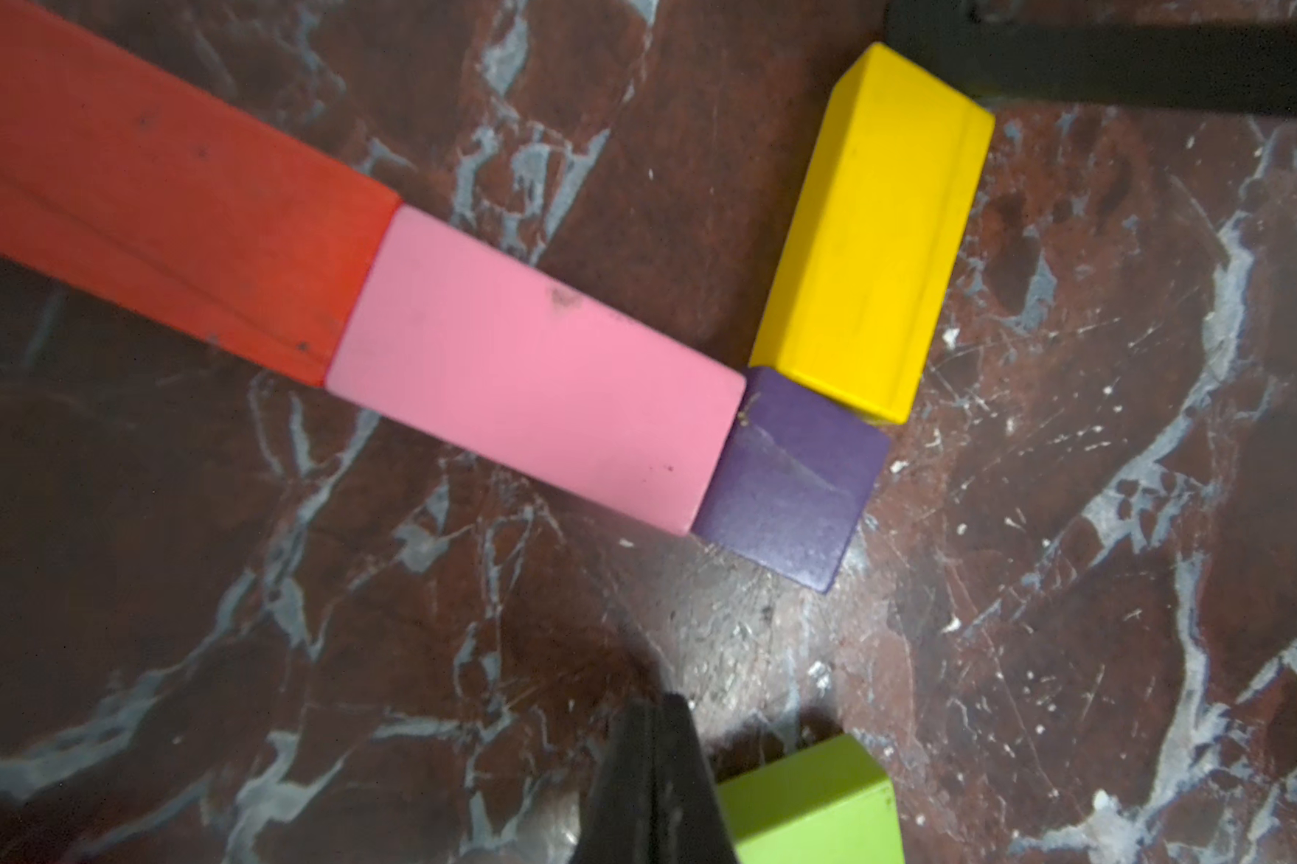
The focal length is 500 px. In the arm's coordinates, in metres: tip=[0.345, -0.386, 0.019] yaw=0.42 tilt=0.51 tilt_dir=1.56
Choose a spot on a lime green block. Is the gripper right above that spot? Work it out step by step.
Lime green block: at (818, 812)
Going straight down, the gripper lands at: (650, 707)
Gap right in the picture ≈ 0.028 m
Gap up in the picture ≈ -0.015 m
Picture right, in the arm's axes = (cos(yaw), sin(yaw)) = (cos(0.42), sin(0.42)) = (0.913, 0.408)
Picture up, in the arm's axes = (-sin(yaw), cos(yaw)) = (-0.408, 0.913)
Move = gap right × picture right + gap up × picture up = 0.028 × (0.913, 0.408) + (-0.015) × (-0.408, 0.913) = (0.032, -0.002) m
Target = tip + move = (0.345, -0.386) + (0.032, -0.002) = (0.377, -0.388) m
Distance to move = √(0.032² + (-0.002)²) = 0.032 m
Lined up (within 0.02 m)? 0.032 ≥ 0.02, so no
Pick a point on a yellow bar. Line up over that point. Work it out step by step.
Yellow bar: at (871, 230)
Going straight down, the gripper lands at: (650, 707)
Gap right in the picture ≈ 0.039 m
Gap up in the picture ≈ 0.087 m
Picture right, in the arm's axes = (cos(yaw), sin(yaw)) = (cos(0.42), sin(0.42)) = (0.913, 0.408)
Picture up, in the arm's axes = (-sin(yaw), cos(yaw)) = (-0.408, 0.913)
Move = gap right × picture right + gap up × picture up = 0.039 × (0.913, 0.408) + 0.087 × (-0.408, 0.913) = (0.000, 0.095) m
Target = tip + move = (0.345, -0.386) + (0.000, 0.095) = (0.345, -0.291) m
Distance to move = √(0.000² + 0.095²) = 0.095 m
Already lined up (within 0.02 m)? 0.095 ≥ 0.02, so no
